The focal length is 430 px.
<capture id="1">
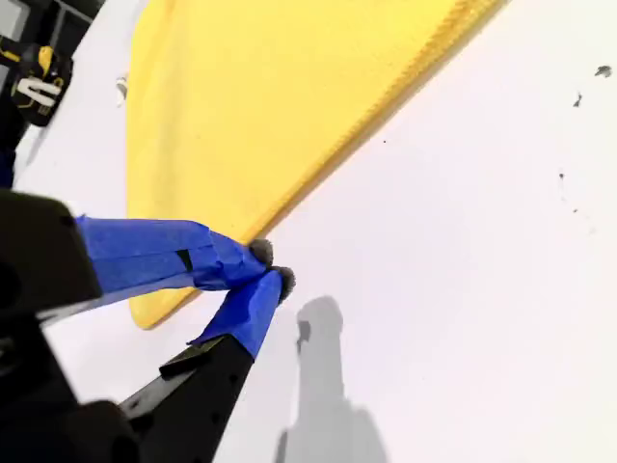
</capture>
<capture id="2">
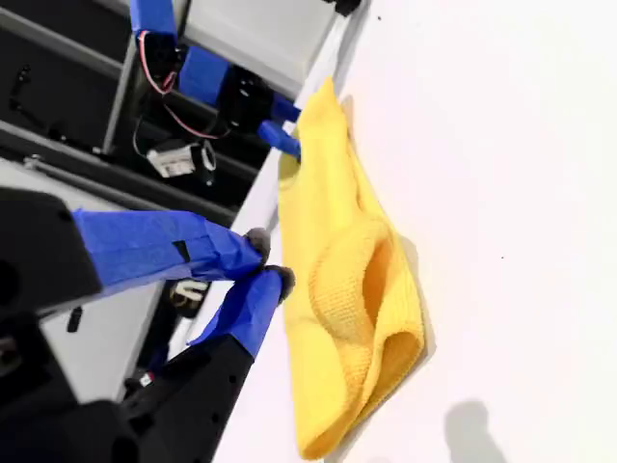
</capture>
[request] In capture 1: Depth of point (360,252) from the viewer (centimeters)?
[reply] 14.4 centimeters.
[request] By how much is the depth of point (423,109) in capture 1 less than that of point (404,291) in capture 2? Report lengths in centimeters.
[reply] 5.6 centimeters.
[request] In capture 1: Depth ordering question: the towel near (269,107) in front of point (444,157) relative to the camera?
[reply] No.
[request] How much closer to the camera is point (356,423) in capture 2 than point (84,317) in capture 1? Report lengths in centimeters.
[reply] 10.2 centimeters.
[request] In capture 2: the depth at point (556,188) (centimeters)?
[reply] 15.1 centimeters.
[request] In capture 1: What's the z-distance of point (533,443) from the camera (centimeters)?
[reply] 9.6 centimeters.
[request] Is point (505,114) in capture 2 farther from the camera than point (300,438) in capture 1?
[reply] Yes.
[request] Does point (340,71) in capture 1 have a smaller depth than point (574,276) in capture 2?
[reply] No.
